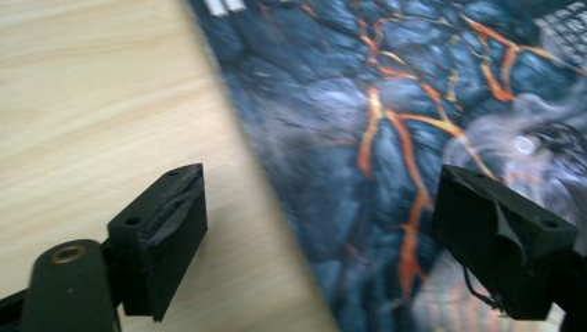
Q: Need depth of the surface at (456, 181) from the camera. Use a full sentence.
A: Seen from the camera, the surface at (456, 181) lies at a depth of 83 mm.
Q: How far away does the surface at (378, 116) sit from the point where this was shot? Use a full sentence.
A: The depth of the surface at (378, 116) is 127 mm.
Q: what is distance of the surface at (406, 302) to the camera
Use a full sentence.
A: The surface at (406, 302) appears at a camera distance of 87 mm.
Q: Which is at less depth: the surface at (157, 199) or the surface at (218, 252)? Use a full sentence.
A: The surface at (157, 199) and the surface at (218, 252) differ in depth, and the closer of them is the surface at (157, 199).
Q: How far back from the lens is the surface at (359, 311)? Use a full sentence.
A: Measured from the camera, the surface at (359, 311) is 97 mm away.
